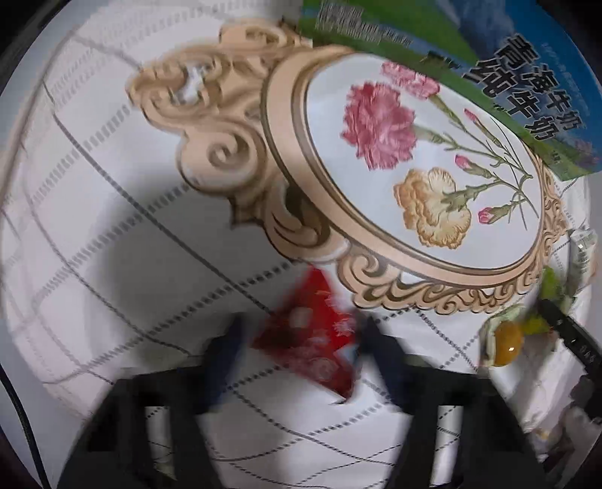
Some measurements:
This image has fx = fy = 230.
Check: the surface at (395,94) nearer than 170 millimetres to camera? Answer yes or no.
Yes.
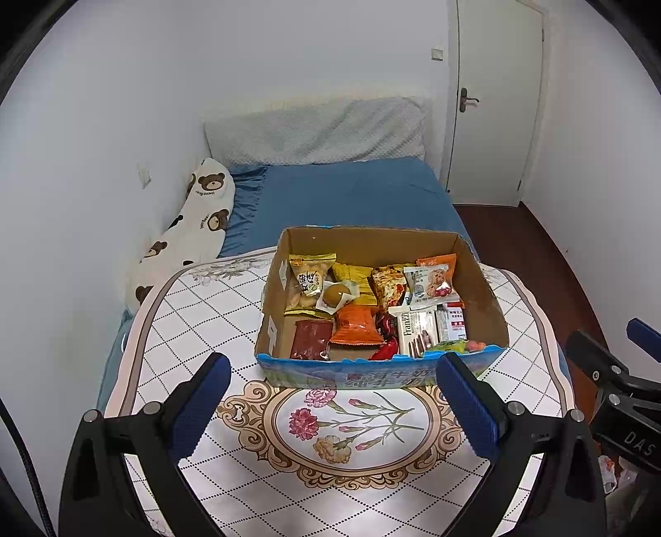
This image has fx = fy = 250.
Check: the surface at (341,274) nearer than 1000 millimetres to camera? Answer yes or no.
Yes.
